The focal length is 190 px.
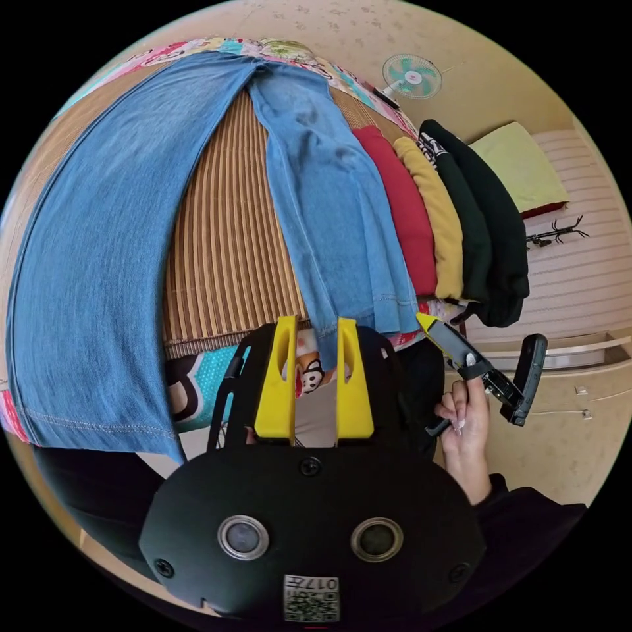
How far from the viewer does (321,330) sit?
0.206 m

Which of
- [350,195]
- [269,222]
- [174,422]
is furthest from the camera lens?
[350,195]

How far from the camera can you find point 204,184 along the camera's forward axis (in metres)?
0.152

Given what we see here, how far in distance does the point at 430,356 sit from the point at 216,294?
444mm

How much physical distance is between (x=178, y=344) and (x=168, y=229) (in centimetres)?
11.1

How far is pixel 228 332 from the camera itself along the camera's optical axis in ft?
0.530

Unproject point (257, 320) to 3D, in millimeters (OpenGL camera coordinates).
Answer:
(-61, 4, -175)

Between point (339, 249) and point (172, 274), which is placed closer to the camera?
point (172, 274)

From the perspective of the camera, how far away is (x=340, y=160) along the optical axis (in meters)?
0.258

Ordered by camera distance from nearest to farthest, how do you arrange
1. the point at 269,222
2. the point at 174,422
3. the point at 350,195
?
the point at 174,422, the point at 269,222, the point at 350,195

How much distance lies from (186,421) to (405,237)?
41.2 centimetres

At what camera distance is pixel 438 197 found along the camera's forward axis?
25.7 centimetres

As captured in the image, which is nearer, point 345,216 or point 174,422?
point 174,422

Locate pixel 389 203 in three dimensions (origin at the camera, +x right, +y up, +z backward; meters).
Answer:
(0.129, 0.224, -0.289)

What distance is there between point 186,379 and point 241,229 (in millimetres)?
160

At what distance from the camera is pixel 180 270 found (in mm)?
142

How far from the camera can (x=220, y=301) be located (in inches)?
6.28

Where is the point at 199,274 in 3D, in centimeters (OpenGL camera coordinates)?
(-11.4, 4.7, -15.1)

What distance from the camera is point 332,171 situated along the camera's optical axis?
0.248 metres

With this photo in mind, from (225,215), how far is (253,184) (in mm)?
64

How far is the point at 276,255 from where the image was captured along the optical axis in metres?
0.195

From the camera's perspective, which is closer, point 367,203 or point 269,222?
point 269,222

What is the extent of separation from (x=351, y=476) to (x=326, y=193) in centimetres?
30.8
